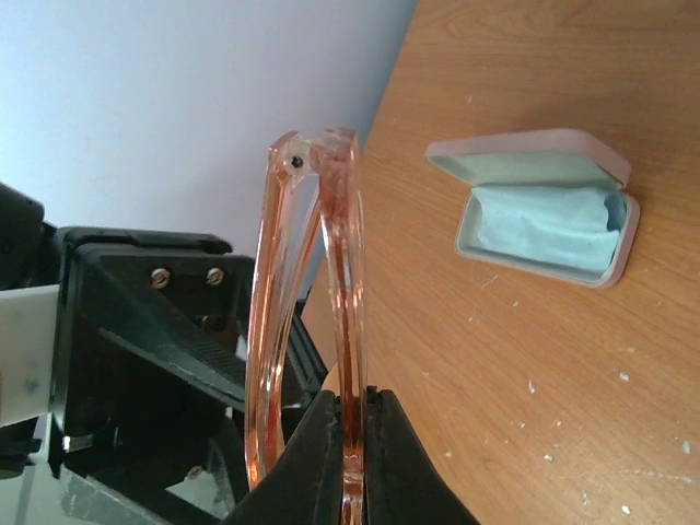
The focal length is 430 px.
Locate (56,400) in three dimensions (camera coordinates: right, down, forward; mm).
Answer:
(-107, 51, 154)

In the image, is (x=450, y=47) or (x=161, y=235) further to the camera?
(x=450, y=47)

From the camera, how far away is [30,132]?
0.589 m

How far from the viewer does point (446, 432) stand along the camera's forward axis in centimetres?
40.6

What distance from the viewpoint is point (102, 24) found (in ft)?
1.877

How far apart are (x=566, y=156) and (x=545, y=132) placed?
2.0 cm

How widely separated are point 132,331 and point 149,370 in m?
0.044

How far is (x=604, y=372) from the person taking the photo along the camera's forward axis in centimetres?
28.8

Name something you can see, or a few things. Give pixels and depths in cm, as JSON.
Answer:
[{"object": "light blue cloth", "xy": [547, 224], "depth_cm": 34.2}, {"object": "sunglasses", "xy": [345, 264], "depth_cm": 9.1}]

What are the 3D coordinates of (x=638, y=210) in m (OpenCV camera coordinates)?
(0.195, -0.034, 0.287)

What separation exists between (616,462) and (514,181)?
0.216m

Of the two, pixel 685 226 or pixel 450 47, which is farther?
pixel 450 47

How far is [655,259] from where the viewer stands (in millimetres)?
274

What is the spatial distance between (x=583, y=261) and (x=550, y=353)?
7.4cm

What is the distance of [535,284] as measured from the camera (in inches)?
13.85

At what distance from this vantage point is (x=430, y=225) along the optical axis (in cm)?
49.5

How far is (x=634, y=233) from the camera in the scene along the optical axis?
289mm

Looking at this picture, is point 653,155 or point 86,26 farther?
point 86,26
